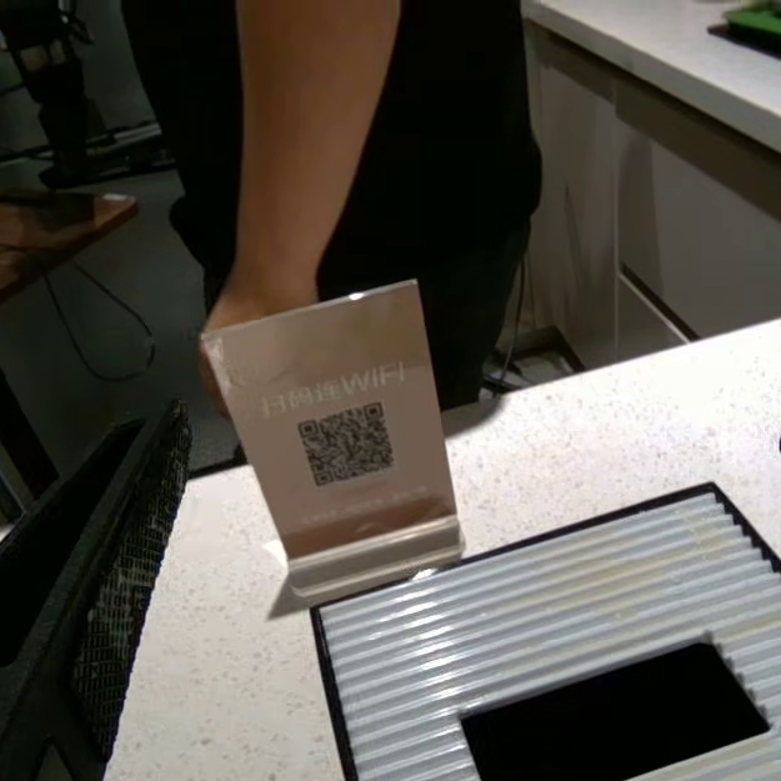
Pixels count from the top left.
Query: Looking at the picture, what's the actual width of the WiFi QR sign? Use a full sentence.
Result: The real-world width of the WiFi QR sign is close to 43 millimetres.
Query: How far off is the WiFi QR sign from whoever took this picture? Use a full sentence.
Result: The image puts the WiFi QR sign at a depth of 423 millimetres.
